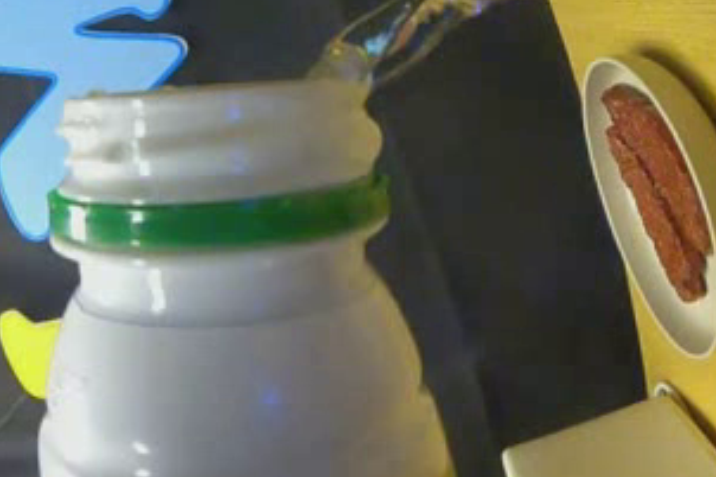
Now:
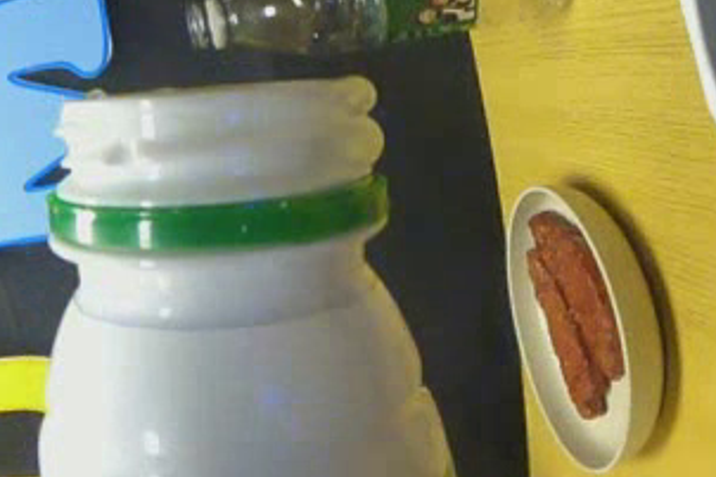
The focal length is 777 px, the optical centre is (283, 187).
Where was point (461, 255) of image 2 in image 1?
[543, 138]
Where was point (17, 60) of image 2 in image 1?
[82, 13]
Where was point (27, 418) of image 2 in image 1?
hidden
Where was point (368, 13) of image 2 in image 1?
out of view
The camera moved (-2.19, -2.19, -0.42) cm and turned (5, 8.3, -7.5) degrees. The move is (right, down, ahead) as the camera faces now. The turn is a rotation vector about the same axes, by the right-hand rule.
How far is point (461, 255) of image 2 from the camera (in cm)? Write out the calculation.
Match in image 1: (543, 138)
Lens distortion: too large to triangulate
Estimated depth ≈ 72.5 cm
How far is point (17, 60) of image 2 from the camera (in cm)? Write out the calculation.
Match in image 1: (82, 13)
Lens distortion: too large to triangulate
Estimated depth ≈ 71.6 cm
